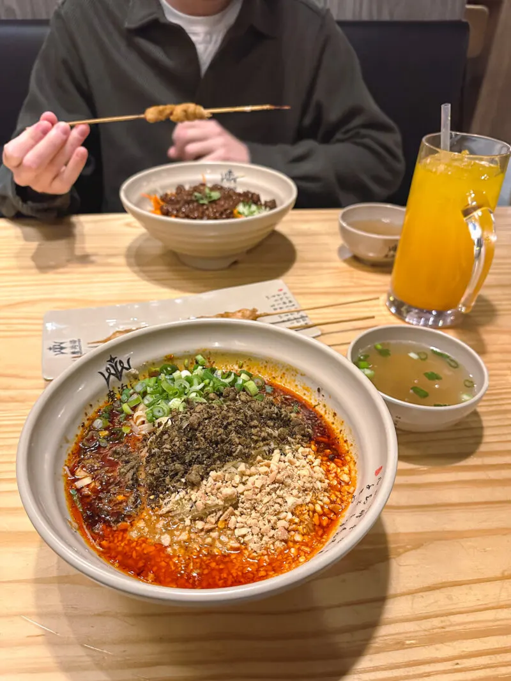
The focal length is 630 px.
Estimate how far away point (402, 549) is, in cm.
37.1
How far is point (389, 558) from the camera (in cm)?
36.6
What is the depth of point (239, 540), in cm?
34.6
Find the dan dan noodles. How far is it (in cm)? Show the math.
Pixel: (207, 477)
Endpoints: (64, 475), (354, 477)
Apparent size = √((354 - 64)² + (477 - 475)²) = 290 px
Real size ≈ 16.9 cm
Depth = focal length · real size / apparent size = 630 · 16.9 / 290 = 36.7 cm
